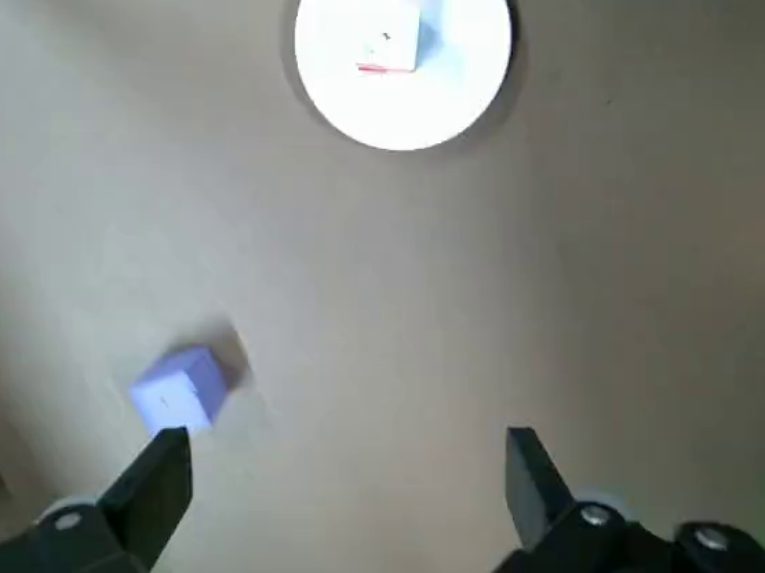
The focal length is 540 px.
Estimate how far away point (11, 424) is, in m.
0.565
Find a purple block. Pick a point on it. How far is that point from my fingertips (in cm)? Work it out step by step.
Where the fingertips would meet: pixel (352, 431), depth ≈ 15.6 cm
Purple block: pixel (179, 386), depth ≈ 48.8 cm
Forward = object depth − fingertip depth = 48.8 − 15.6 = 33.2 cm
Right of the fingertips ≈ -17.7 cm
Down from the fingertips ≈ 7.6 cm
Total distance = √(forward² + right² + down²) = √(33.2² + (-17.7)² + 7.6²) = 38.4 cm
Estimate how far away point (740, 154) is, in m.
0.491
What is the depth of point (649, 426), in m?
0.552
